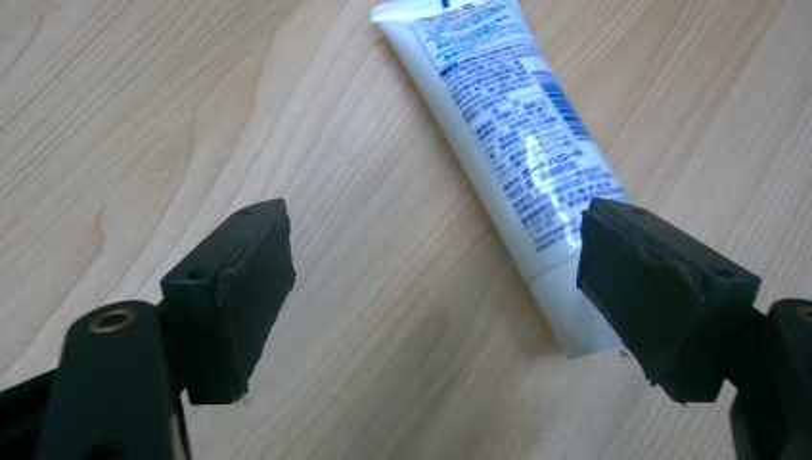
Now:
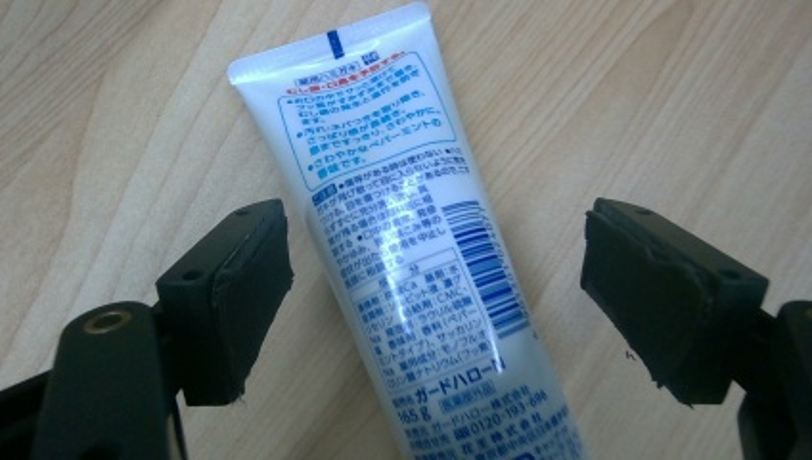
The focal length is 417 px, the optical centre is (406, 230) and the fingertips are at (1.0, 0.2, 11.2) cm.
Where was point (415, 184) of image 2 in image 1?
[511, 60]
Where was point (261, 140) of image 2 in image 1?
[390, 60]
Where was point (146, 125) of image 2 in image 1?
[307, 53]
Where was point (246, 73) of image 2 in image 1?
[383, 14]
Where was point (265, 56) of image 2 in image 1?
[397, 4]
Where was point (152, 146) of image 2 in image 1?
[311, 66]
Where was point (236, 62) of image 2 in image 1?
[378, 7]
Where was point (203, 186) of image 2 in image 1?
[347, 91]
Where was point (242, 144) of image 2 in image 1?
[375, 65]
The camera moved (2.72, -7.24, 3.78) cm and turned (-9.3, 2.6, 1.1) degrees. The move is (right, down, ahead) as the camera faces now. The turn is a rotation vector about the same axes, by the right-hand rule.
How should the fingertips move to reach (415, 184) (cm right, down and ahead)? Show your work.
Same point in image 1: (511, 60)
Lens distortion: small
Corrected for the turn = (511, 60) rotated by (9.3, -2.6, -1.1) degrees = (495, -25)
Parallax in y = -25 − 184 = -209 px
Pixels from centre = -25 − 230 = -255 px
Depth = (focal length × move down − pixels from centre × move ahead) / parallax = (417 × (-7.24) − (-255) × 3.78) / (-209) = (-3019.08 − (-963.9)) / (-209) = -2055.18 / (-209) = 9.8 cm
Right of the camera = (x − centre x) × depth / focal length = (415 − 406) × 9.8 / 417 = 0.2 cm
Down from the camera = (y − centre y) × depth / focal length = (184 − 230) × 9.8 / 417 = -1.1 cm
From the fingertips = (right, down, depth) − fingertips = (0.2, -1.1, 9.8) − (1.0, 0.2, 11.2) = (-0.8, -1.3, -1.4) cm
Between the fingers? maybe
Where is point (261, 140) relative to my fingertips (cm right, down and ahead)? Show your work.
Same point in image 1: (390, 60)
Lens distortion: small
Corrected for the turn = (390, 60) rotated by (9.3, -2.6, -1.1) degrees = (365, -25)
Parallax in y = -25 − 140 = -165 px
Pixels from centre = -25 − 230 = -255 px
Depth = (focal length × move down − pixels from centre × move ahead) / parallax = (417 × (-7.24) − (-255) × 3.78) / (-165) = (-3019.08 − (-963.9)) / (-165) = -2055.18 / (-165) = 12.5 cm
Right of the camera = (x − centre x) × depth / focal length = (261 − 406) × 12.5 / 417 = -4.3 cm
Down from the camera = (y − centre y) × depth / focal length = (140 − 230) × 12.5 / 417 = -2.7 cm
From the fingertips = (right, down, depth) − fingertips = (-4.3, -2.7, 12.5) − (1.0, 0.2, 11.2) = (-5.3, -2.9, 1.3) cm
Between the fingers? no
